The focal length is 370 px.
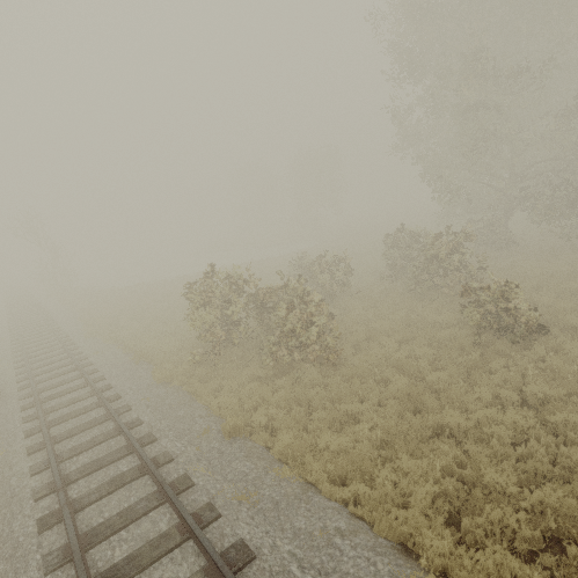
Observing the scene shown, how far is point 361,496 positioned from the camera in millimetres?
6345

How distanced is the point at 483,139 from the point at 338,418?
1790 centimetres

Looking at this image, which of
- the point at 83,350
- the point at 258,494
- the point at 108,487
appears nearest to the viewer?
the point at 258,494

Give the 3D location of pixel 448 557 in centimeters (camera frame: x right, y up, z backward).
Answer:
(227, -385, -520)

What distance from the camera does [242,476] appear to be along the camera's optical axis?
6.96 meters

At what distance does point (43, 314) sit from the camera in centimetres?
2541

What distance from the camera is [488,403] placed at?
8.63 m

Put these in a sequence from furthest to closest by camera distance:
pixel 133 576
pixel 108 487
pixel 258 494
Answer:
1. pixel 108 487
2. pixel 258 494
3. pixel 133 576

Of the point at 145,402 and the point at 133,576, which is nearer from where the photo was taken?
the point at 133,576

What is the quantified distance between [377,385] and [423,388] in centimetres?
160

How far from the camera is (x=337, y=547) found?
17.2 feet

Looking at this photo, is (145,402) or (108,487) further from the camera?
(145,402)

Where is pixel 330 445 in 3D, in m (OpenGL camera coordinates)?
(0.88, -3.34, -7.78)

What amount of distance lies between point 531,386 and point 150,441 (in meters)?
8.83

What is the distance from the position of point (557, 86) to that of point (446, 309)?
19237 mm

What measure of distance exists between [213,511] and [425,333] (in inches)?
367

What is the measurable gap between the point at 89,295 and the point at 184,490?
29.0m

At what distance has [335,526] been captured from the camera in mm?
5622

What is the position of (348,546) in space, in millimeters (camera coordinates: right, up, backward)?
(852, -3747, -5257)

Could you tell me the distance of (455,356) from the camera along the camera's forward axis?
1072cm

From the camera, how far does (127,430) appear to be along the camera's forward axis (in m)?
8.50

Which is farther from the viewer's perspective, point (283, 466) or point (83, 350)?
point (83, 350)
